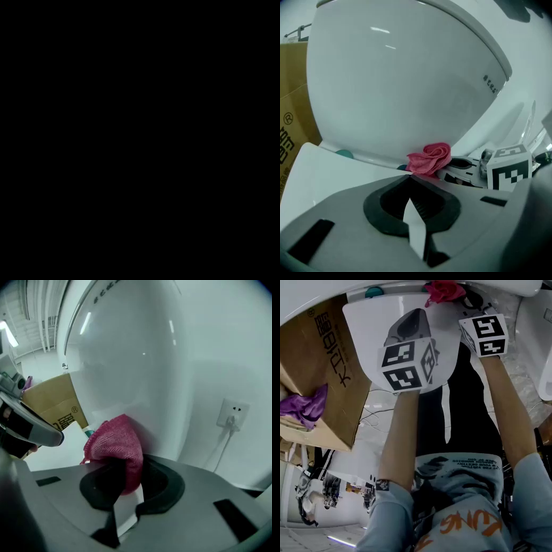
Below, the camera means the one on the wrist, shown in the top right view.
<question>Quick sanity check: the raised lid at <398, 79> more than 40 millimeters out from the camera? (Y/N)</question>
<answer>Y</answer>
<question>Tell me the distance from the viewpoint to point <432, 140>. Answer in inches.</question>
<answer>6.8 inches</answer>
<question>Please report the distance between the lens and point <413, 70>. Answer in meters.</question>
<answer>0.081 meters</answer>
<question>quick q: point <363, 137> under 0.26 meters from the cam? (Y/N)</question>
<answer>Y</answer>
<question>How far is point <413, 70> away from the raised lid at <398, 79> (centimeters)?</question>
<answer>2.2 centimeters</answer>
